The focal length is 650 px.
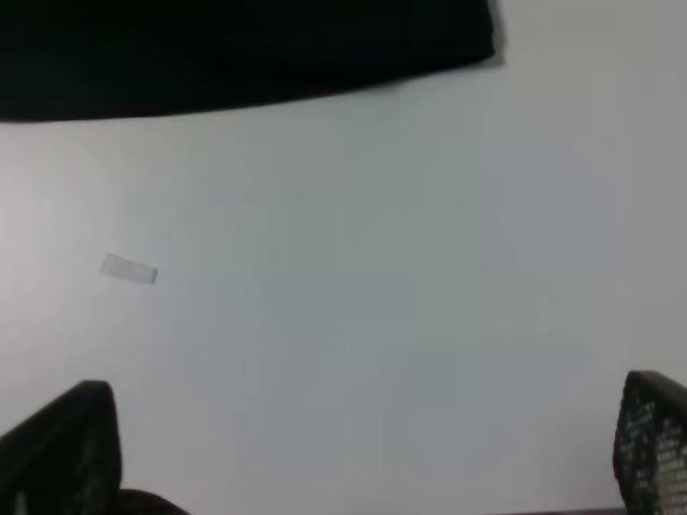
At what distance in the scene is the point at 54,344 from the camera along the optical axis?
0.369 metres

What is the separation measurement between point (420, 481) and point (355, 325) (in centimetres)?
9.0

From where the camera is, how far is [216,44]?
15.08 inches

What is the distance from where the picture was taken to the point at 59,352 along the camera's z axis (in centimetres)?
36.9

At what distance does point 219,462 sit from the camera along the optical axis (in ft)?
1.172

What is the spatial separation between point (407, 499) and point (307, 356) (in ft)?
0.303

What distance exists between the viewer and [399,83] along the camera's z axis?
1.258 ft

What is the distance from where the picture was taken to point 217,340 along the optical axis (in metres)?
0.367

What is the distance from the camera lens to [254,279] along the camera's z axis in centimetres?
37.1

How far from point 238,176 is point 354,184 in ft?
0.221

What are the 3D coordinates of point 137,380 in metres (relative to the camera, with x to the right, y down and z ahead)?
(-0.115, 0.068, 0.365)

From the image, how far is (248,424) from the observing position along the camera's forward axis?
35.9 centimetres

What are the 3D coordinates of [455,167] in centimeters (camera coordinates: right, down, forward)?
(6.3, -5.2, 37.5)

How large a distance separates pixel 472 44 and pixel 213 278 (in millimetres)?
199

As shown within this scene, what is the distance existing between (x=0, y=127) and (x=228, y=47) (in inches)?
5.59

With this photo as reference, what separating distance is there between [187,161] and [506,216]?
18.6cm

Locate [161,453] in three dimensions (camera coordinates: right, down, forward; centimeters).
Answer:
(-10.0, 10.6, 35.9)

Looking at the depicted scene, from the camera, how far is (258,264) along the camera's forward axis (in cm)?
37.2
